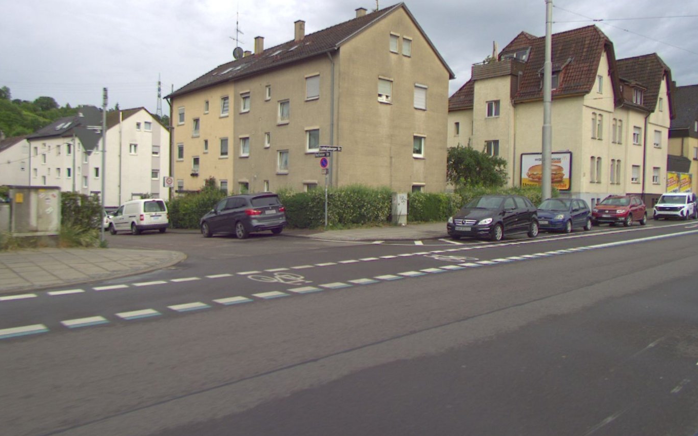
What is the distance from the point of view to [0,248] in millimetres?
10725

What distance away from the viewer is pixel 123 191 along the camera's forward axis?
54.2m

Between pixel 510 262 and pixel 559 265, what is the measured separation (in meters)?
0.98

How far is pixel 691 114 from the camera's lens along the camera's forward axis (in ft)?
188

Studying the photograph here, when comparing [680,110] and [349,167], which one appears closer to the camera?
[349,167]

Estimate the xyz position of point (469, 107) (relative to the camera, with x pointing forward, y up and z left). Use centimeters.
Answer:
(4477, 909, -1019)

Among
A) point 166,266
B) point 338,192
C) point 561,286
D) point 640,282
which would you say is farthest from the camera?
point 338,192

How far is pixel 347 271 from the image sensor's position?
406 inches

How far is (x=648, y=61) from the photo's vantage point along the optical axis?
48890 mm

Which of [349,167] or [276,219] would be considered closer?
[276,219]

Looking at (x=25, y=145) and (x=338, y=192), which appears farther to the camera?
(x=25, y=145)

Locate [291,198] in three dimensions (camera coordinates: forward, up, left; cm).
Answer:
(2093, 76, 238)

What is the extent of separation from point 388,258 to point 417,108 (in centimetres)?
1839

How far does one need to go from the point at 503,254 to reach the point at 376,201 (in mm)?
8671

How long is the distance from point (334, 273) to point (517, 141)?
35.3 m

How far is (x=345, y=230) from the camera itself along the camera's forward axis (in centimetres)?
1940

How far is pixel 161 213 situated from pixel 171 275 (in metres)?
17.9

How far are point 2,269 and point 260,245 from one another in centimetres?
747

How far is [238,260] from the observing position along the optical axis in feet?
39.3

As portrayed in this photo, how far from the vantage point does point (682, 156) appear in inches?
2079

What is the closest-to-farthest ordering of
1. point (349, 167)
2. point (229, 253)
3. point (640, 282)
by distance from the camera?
1. point (640, 282)
2. point (229, 253)
3. point (349, 167)

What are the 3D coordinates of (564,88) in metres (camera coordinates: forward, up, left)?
(38.86, 9.11, -15.51)

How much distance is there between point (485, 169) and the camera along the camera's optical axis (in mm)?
32093
